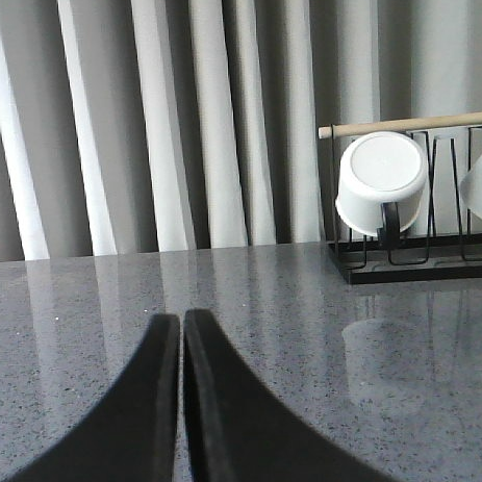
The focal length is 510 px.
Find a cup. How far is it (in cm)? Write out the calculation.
Location: (384, 165)
Opposite edges: (368, 235), (393, 132)
Size in pixels = √((393 - 368)² + (235 - 132)²) = 106 px
True size ≈ 11.9 cm
Depth = focal length · true size / size in pixels = 510 · 11.9 / 106 = 57.3 cm
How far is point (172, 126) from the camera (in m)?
0.78
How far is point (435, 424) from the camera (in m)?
0.34
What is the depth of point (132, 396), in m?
0.08
